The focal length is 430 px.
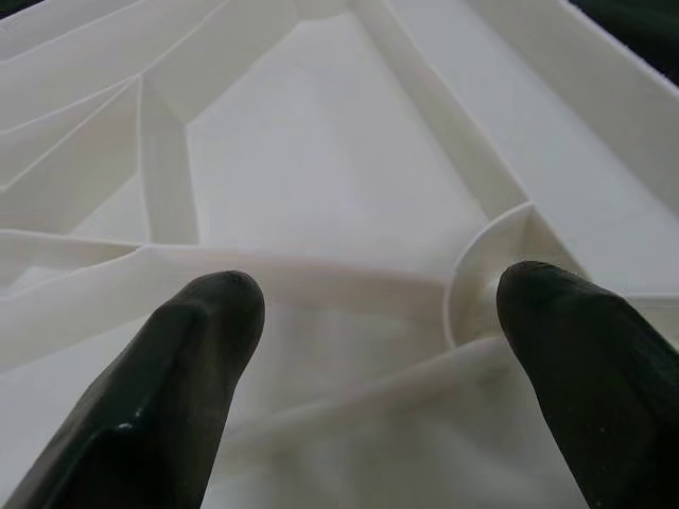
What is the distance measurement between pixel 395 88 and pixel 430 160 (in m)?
0.042

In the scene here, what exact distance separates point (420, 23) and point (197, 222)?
4.76 inches

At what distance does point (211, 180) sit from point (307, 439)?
10.6cm

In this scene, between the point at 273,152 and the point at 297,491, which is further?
the point at 273,152

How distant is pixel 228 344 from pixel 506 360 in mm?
62

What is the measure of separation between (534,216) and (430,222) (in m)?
0.032

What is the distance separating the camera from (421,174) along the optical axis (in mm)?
145

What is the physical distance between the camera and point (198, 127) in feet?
0.629

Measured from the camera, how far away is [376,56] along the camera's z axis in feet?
0.609

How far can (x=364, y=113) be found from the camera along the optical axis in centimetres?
17.0

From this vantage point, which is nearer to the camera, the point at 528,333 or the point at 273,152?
the point at 528,333

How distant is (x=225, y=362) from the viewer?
81 mm

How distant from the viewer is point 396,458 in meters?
0.101

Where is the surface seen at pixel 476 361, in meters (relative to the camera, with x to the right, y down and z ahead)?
(0.030, 0.025, 0.099)

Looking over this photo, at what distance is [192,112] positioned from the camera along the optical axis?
0.197 m

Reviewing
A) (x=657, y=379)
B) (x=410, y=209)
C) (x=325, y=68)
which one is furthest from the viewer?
(x=325, y=68)

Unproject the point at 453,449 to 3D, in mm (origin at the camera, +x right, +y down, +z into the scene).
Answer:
(25, 45, 99)

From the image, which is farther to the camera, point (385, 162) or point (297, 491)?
point (385, 162)

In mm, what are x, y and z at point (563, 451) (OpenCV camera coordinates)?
(38, 34, 75)

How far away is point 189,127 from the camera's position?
0.193m

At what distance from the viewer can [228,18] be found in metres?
0.205

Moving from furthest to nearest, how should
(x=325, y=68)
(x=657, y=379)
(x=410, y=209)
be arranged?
(x=325, y=68), (x=410, y=209), (x=657, y=379)

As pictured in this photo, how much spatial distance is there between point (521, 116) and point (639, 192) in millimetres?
44
